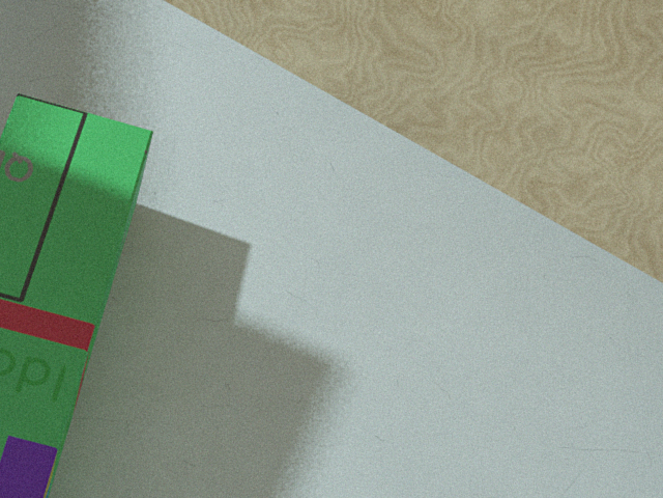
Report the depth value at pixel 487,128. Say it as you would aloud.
fifty-one centimetres
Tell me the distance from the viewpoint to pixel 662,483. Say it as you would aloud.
forty-seven centimetres
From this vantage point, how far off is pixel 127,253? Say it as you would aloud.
forty-seven centimetres
